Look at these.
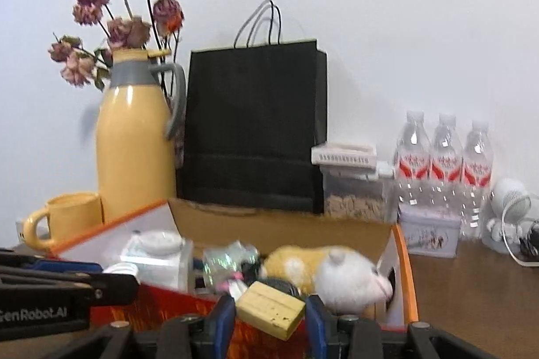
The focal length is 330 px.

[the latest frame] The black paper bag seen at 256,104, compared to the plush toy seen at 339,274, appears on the left side in the image.
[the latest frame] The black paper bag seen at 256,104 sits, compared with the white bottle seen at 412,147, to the left in the photo.
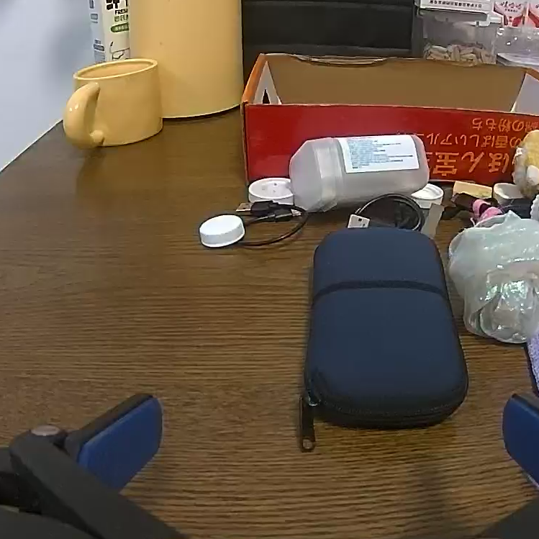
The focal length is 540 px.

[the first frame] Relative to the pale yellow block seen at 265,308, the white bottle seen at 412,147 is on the right in the image.
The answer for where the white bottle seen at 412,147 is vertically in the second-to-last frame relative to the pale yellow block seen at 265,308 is up.
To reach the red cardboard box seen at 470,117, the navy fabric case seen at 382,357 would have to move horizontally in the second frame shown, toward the right.
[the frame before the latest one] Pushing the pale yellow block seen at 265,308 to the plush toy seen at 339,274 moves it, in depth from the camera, farther
